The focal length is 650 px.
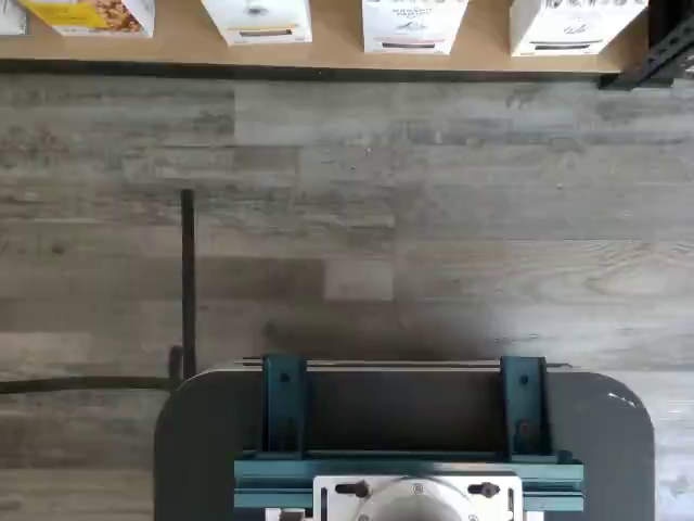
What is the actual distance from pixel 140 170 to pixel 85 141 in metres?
0.095

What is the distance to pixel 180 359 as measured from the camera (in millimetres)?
991

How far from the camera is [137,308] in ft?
3.267

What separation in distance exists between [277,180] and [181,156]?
150mm

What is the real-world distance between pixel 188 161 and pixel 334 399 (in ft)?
1.665

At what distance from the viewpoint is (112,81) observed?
100.3 cm

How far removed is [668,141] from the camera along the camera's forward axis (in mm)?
987

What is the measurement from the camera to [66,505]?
0.991 meters

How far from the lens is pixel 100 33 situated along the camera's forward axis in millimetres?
913

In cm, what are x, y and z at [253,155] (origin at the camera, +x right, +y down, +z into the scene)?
(-15.7, -17.7, 99.5)

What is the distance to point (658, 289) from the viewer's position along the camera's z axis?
38.65 inches

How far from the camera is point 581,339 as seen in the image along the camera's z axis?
98.0 cm

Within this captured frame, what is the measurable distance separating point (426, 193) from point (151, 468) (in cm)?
58.6

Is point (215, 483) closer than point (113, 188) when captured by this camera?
Yes

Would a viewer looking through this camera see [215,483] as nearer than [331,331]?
Yes

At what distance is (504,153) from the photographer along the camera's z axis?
3.242ft

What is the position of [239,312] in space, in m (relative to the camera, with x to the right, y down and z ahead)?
(-0.178, 0.060, 0.991)

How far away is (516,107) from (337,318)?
416mm

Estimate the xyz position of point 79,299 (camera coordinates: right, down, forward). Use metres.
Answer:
(-0.420, 0.040, 0.999)

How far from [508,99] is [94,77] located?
0.628 meters
